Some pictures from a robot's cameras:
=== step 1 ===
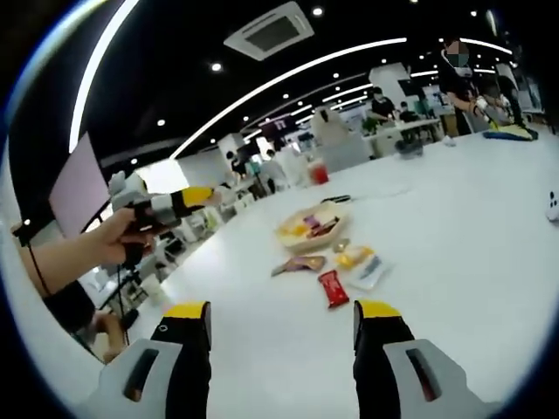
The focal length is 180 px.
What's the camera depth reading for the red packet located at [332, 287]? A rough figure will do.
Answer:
About 26 cm.
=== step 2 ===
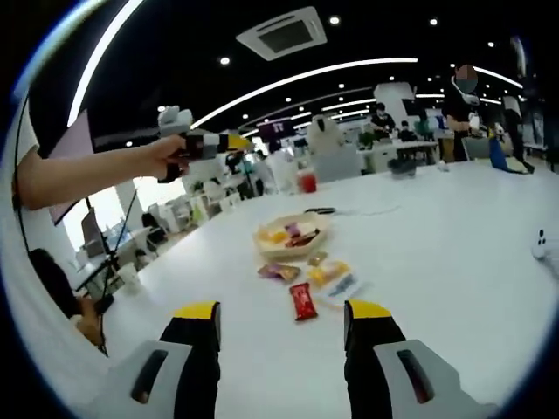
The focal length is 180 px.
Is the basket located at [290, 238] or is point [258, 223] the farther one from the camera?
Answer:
Probably point [258, 223].
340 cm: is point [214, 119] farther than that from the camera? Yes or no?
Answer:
yes
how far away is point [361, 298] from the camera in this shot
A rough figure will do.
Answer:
24 cm or so.
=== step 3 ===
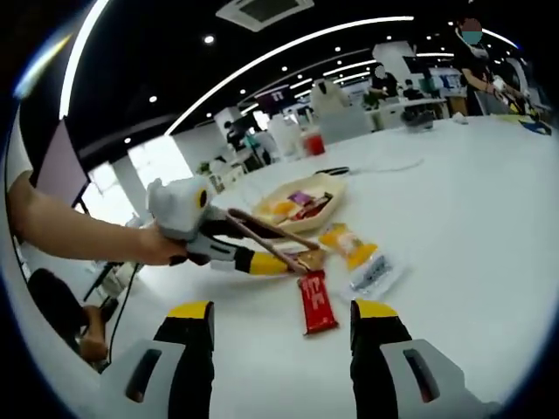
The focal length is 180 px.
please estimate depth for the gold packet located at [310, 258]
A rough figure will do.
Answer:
24 cm.
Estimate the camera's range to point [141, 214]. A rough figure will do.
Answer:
It's 364 cm away.
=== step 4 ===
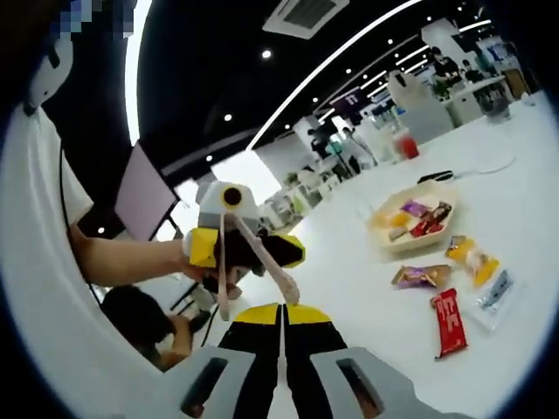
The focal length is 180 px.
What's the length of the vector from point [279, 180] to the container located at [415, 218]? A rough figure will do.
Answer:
Around 530 cm, point to point.
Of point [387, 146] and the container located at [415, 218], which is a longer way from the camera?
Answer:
Point [387, 146].
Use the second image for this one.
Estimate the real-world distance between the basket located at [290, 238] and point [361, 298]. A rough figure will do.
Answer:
27 cm or so.
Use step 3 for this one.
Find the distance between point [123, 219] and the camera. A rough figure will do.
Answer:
That's 320 cm.
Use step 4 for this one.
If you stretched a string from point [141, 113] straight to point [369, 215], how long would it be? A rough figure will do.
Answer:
298 cm
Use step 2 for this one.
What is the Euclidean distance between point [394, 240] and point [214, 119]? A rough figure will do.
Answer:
About 580 cm, straight-line.
